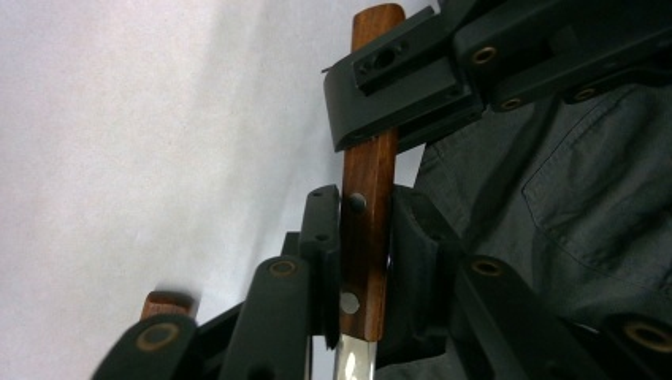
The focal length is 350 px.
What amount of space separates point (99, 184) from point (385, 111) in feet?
0.337

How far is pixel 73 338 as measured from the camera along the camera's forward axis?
0.404ft

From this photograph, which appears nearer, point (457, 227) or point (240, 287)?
point (240, 287)

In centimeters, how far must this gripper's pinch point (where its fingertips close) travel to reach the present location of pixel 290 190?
3.9

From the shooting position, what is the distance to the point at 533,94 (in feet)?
0.294

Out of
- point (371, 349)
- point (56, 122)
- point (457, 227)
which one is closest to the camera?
point (371, 349)

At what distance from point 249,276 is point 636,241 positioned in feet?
0.832

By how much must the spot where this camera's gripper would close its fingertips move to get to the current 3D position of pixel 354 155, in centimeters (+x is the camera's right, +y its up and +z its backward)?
(-0.5, 1.7, 2.3)

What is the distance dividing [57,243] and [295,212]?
84 mm

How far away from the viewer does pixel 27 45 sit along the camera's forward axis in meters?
0.110

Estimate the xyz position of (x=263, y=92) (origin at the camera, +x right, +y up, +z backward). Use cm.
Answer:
(-2.8, 3.8, -13.2)

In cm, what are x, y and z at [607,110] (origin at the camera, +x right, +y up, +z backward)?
(18.5, 5.5, -23.3)

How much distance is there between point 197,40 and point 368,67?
0.072 metres

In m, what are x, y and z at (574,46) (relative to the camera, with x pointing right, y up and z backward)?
(0.057, 0.035, -0.082)

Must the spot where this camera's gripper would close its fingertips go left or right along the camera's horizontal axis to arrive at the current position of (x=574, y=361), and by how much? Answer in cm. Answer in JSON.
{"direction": "right", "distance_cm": 2.2}

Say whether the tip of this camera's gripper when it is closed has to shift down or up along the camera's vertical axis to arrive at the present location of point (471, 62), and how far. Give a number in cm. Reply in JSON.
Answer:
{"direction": "up", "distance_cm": 3.6}

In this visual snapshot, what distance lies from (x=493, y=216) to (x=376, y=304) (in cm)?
17.2

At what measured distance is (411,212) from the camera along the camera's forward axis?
0.260 ft

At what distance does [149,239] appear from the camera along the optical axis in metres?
0.127

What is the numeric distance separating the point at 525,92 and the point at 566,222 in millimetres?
191

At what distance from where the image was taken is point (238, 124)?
131mm

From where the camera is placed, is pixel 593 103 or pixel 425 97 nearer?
pixel 425 97

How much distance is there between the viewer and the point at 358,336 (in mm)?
91

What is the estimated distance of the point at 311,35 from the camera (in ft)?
0.442

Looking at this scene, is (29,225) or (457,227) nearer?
(29,225)

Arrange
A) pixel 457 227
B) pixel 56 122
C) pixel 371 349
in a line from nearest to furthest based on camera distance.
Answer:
pixel 371 349, pixel 56 122, pixel 457 227

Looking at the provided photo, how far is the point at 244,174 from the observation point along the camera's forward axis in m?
0.134
